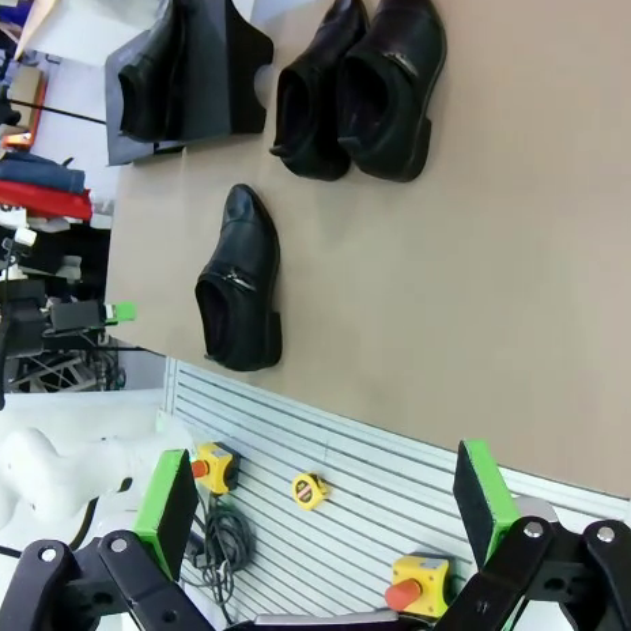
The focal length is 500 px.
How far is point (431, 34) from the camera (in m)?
0.489
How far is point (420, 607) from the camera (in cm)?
60.1
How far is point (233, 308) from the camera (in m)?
0.637
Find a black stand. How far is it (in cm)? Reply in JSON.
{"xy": [225, 46], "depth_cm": 64.7}
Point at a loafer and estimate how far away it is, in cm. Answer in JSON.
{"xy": [306, 135], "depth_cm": 54.7}
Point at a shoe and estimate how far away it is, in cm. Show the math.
Pixel: (237, 283)
Endpoints: (197, 279), (274, 277)
Size in the image = √((274 - 197)² + (279 - 277)²) = 77 px
True size ≈ 10.5 cm
Distance = focal length × true size / size in the image = 500 × 10.5 / 77 = 68.2 cm
